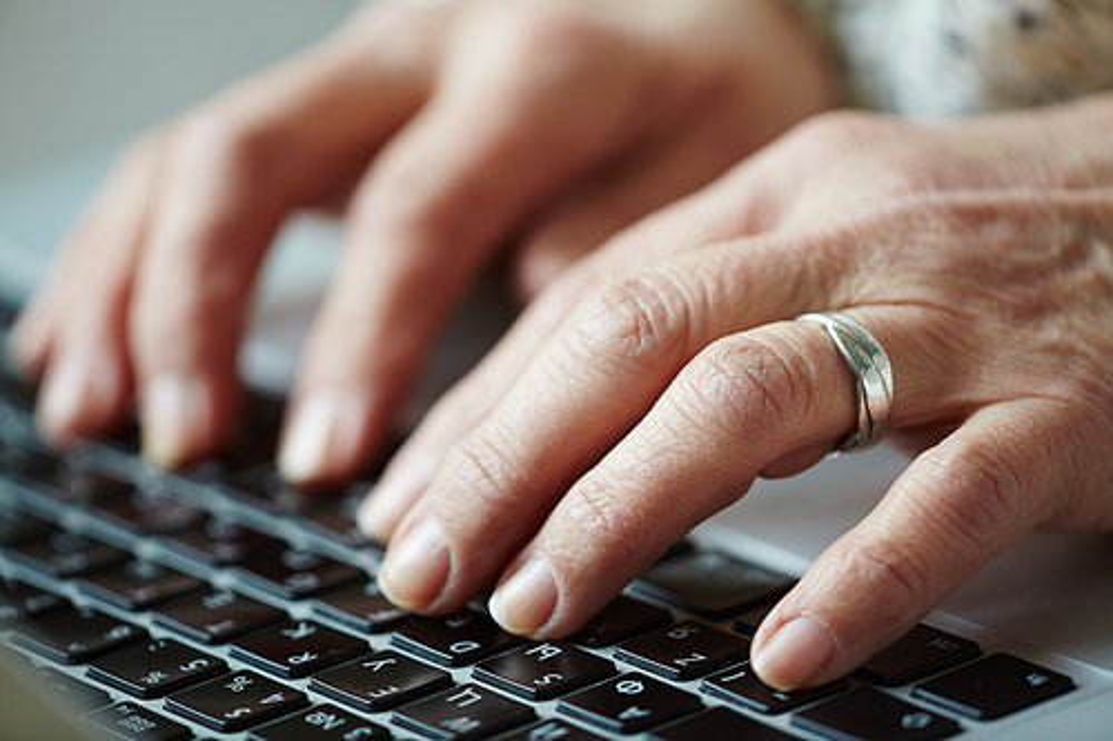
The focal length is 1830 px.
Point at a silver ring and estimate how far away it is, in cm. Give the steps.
Position in the image: (864, 377)
Opposite edges: (842, 312), (880, 441)
Size in pixels = √((880 - 842)² + (441 - 312)²) = 134 px
Real size ≈ 1.7 cm
Distance = focal length · real size / size in pixels = 1830 · 1.7 / 134 = 23.2 cm
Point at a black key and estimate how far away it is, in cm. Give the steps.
Position in the image: (873, 717)
Opposite edges: (798, 713), (960, 726)
Size in pixels = √((960 - 798)² + (726 - 713)²) = 163 px
Real size ≈ 1.7 cm
Distance = focal length · real size / size in pixels = 1830 · 1.7 / 163 = 19.1 cm
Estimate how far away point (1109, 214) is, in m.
0.247
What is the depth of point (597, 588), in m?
0.218
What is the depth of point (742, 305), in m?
0.236
